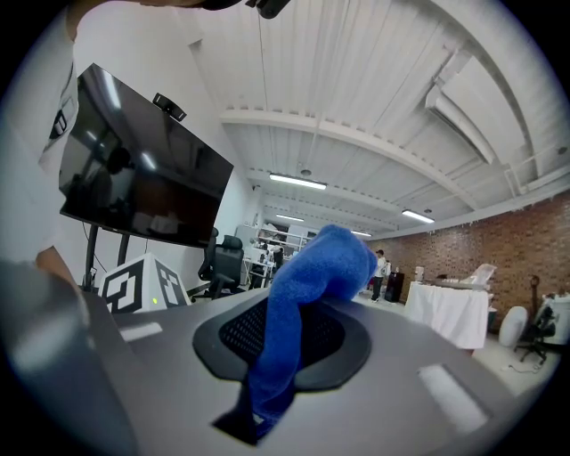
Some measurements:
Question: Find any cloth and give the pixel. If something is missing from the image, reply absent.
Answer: [307, 295]

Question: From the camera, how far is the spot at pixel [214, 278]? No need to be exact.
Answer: Roughly 1.5 metres.

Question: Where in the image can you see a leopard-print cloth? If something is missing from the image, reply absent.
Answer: absent

